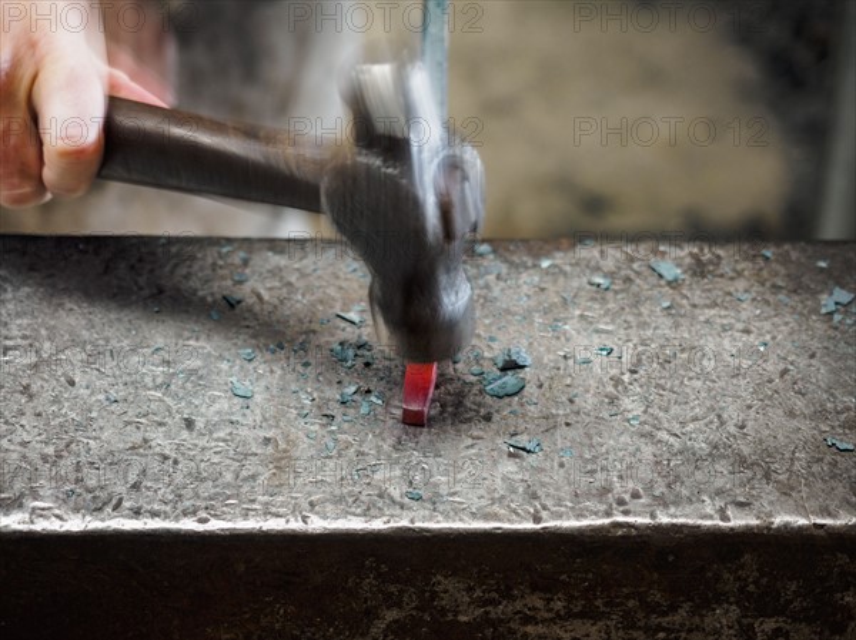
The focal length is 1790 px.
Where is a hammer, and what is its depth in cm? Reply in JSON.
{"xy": [350, 186], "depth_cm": 66.7}
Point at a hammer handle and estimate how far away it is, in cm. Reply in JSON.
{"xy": [210, 157], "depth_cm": 73.0}
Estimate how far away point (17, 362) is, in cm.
73.5
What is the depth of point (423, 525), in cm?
65.1
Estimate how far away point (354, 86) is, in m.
0.646
